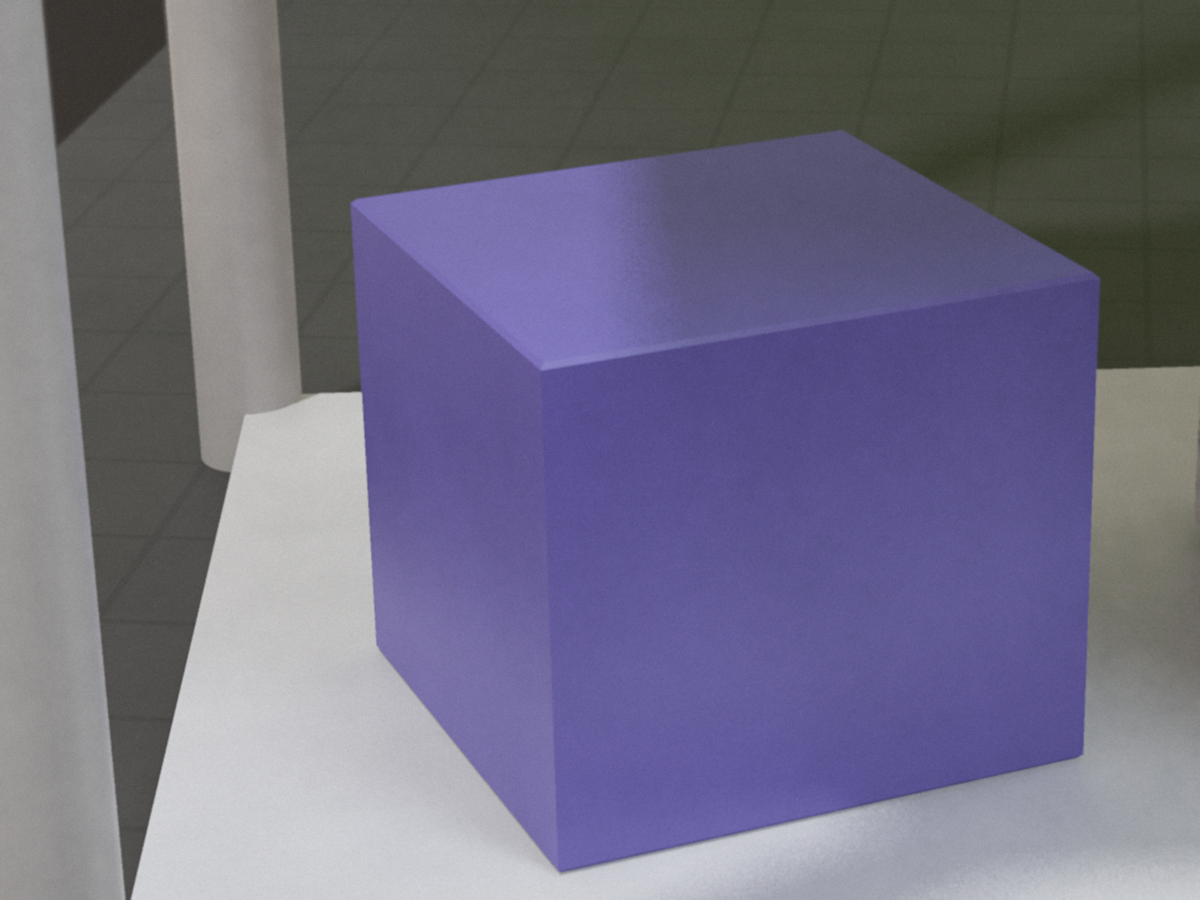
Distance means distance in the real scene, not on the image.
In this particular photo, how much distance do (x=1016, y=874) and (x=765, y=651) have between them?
4.9 centimetres

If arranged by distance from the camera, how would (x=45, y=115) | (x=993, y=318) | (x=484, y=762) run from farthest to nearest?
1. (x=484, y=762)
2. (x=993, y=318)
3. (x=45, y=115)

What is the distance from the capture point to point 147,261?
2.584 ft

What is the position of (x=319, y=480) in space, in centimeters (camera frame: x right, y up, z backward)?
(-5.4, -0.6, -61.9)

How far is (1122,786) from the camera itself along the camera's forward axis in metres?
0.494

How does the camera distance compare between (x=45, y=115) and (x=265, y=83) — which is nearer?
(x=45, y=115)

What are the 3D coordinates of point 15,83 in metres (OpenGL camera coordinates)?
(-0.063, 0.039, -0.343)

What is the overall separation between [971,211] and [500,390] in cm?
8.9

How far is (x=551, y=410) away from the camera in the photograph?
446 millimetres

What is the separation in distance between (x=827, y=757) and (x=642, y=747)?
31 millimetres

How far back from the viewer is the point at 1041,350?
1.553ft

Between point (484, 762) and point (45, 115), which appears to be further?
point (484, 762)

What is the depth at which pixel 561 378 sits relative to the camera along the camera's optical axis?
0.444 m

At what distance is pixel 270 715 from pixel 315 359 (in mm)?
205

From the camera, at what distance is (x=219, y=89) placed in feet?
2.057

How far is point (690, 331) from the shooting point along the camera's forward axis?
0.454m

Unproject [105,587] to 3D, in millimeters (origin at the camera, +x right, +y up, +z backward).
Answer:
(-94, -26, -606)

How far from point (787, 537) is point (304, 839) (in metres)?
0.088

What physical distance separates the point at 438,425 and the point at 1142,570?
146 millimetres

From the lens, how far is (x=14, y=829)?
372 millimetres

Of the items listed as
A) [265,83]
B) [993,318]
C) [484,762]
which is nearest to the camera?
[993,318]

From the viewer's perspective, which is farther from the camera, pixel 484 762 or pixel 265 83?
pixel 265 83

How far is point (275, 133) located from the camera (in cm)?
63.6
